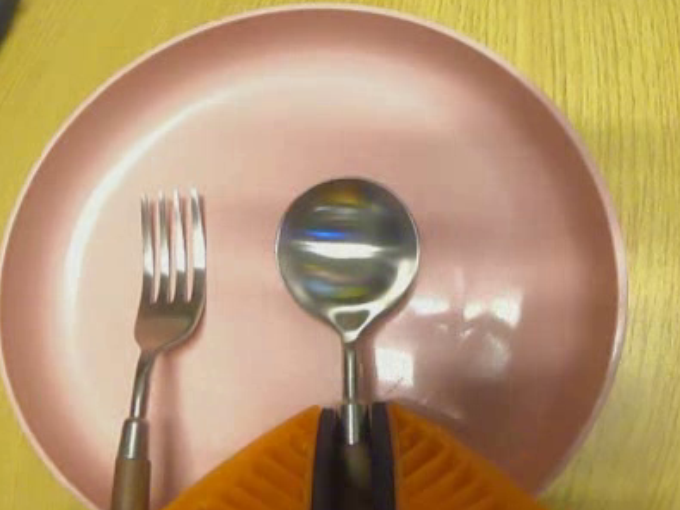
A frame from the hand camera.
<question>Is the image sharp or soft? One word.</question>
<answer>Soft</answer>
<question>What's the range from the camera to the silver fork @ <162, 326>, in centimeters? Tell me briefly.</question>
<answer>16.5 cm, roughly.</answer>
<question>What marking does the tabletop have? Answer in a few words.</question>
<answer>Fine wood grain lines</answer>
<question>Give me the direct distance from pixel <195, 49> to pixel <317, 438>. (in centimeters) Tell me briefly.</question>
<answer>It's about 14.0 cm.</answer>
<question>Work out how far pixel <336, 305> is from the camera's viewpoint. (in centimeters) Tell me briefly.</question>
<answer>Somewhere near 15.5 cm.</answer>
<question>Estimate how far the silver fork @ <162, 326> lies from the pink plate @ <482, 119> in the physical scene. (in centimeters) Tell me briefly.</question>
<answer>Approximately 12.0 cm.</answer>
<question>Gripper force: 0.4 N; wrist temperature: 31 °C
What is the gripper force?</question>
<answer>The gripper force is 0.4 N.</answer>
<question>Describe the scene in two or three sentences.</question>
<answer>A large round pink plate sits on a light, yellowish wooden table. A fork lies on the left side of the plate, and a round-bowled spoon is near the middle. Orange and black gripper fingers reach in from the bottom edge around the spoon's handle.</answer>
